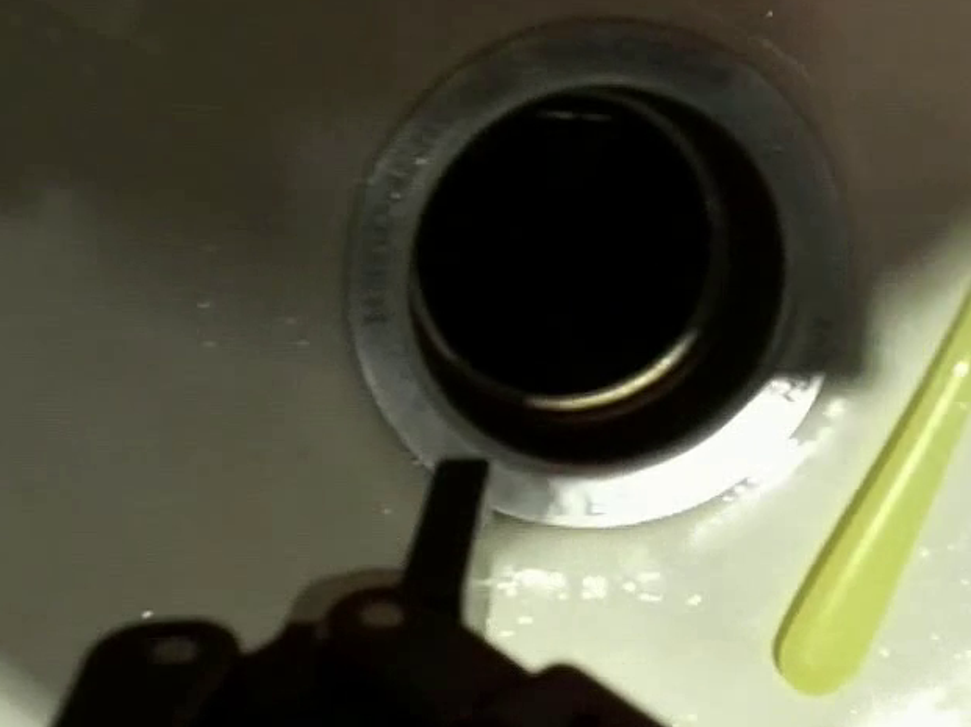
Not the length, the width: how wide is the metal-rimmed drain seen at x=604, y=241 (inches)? 4.4 in.
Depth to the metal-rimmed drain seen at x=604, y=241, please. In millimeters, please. 254 mm.
